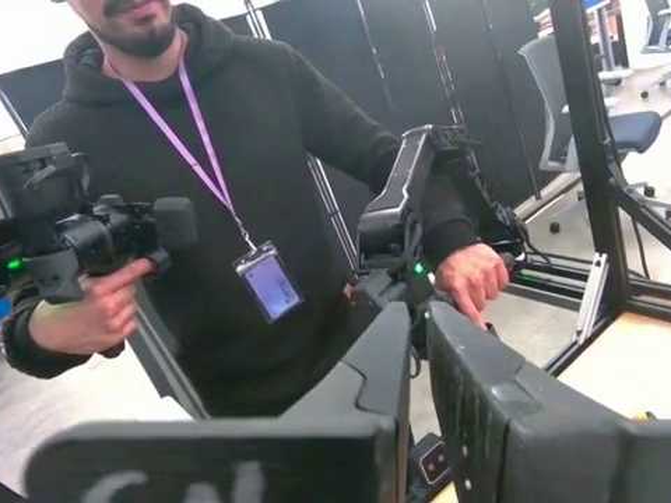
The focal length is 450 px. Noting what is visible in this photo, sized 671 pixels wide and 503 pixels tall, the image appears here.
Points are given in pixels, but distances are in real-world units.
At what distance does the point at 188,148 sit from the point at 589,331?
0.673 metres

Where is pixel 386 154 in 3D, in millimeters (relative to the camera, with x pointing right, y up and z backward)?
(82, 154, -714)

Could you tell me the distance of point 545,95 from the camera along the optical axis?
2469mm

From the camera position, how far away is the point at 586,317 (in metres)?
0.718

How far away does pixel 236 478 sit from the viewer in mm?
36

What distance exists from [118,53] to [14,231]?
10.50 inches

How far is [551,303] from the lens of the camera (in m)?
0.846

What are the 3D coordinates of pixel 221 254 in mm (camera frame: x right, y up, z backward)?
(-158, -5, -649)

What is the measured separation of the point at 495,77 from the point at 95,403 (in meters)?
3.389

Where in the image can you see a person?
[200,196]

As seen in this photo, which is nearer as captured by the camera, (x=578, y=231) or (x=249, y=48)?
(x=249, y=48)

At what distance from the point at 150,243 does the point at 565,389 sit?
0.453 metres

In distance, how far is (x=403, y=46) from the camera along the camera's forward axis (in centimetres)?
254.4

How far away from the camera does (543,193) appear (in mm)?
3405

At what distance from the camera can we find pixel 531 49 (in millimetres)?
2434

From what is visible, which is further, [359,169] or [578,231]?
[578,231]

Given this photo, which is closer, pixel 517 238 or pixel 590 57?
pixel 590 57

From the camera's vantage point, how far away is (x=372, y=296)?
43.8 centimetres
